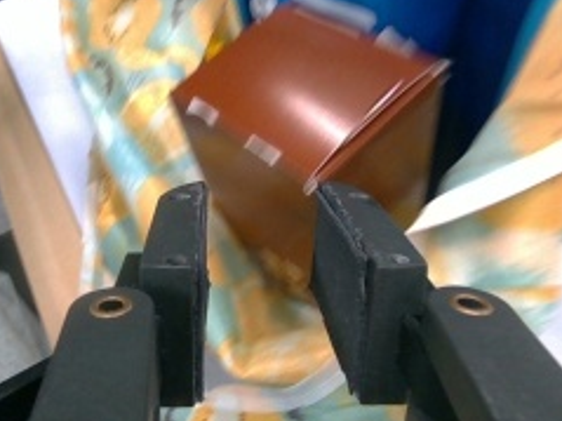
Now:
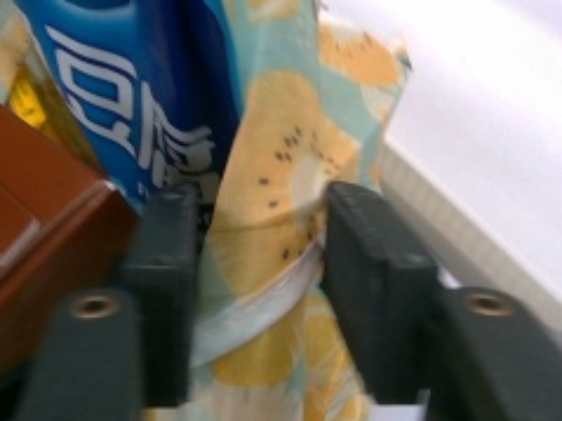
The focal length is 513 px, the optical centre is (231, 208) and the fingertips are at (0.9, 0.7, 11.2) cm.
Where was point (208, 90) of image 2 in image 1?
[466, 27]
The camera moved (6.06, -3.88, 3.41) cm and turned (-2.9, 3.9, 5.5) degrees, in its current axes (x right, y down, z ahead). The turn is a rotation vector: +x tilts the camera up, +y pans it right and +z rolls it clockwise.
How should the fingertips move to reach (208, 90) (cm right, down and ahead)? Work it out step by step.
Match in image 1: (466, 27)
Lens distortion: small
Without the rotation = (466, 27) rotated by (2.9, -3.9, -5.5) degrees = (410, -17)
Disparity in x = 410 - 208 = 202 px
Pixels from centre = 410 - 231 = 179 px
Depth = (focal length × move right - pixels from centre × move ahead) / disparity = (513 × 6.06 - 179 × 3.41) / 202 = (3108.78 - 610.39) / 202 = 2498.39 / 202 = 12.4 cm
Right of the camera = (x - centre x) × depth / focal length = (208 - 231) × 12.4 / 513 = -0.6 cm
Down from the camera = (y - centre y) × depth / focal length = (90 - 208) × 12.4 / 513 = -2.9 cm
From the fingertips = (right, down, depth) - fingertips = (-0.6, -2.9, 12.4) - (0.9, 0.7, 11.2) = (-1.5, -3.6, 1.2) cm
Between the fingers? no
